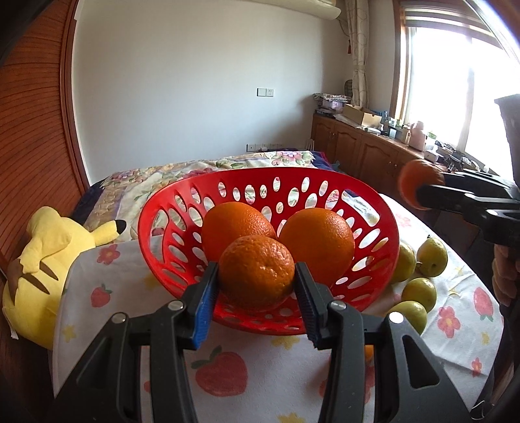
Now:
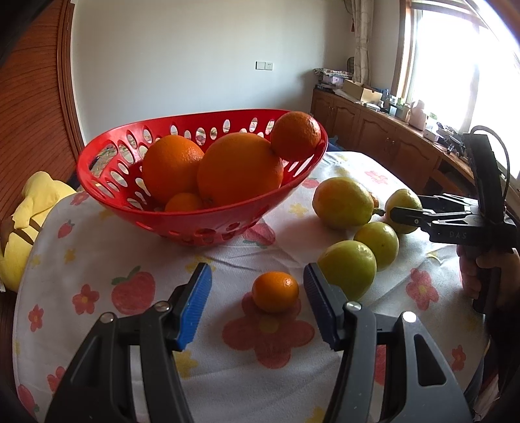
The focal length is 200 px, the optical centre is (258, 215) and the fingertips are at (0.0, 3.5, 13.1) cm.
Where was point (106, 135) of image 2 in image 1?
[155, 199]
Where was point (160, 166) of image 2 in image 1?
[225, 237]
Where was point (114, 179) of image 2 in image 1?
[174, 255]
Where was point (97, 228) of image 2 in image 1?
[144, 300]
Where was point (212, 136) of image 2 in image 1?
[261, 194]
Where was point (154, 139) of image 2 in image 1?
[203, 199]
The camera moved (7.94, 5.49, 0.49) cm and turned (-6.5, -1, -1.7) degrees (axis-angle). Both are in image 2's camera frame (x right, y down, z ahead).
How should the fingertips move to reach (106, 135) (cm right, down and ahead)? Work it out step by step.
Match in image 1: (155, 199)
Lens distortion: too large to triangulate
Depth ≈ 16.7 cm
Right of the camera ≈ -17.5 cm
Down from the camera ≈ -9.2 cm
Offset = (right, down, depth) - fingertips = (-17.5, -9.2, 16.7) - (0.0, 3.5, 13.1) = (-17.5, -12.7, 3.6) cm
Between the fingers? no
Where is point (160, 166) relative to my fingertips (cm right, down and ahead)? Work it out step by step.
Match in image 1: (225, 237)
Lens distortion: too large to triangulate
Depth ≈ 18.2 cm
Right of the camera ≈ -9.9 cm
Down from the camera ≈ -5.0 cm
Offset = (right, down, depth) - fingertips = (-9.9, -5.0, 18.2) - (0.0, 3.5, 13.1) = (-9.9, -8.5, 5.1) cm
Between the fingers? no
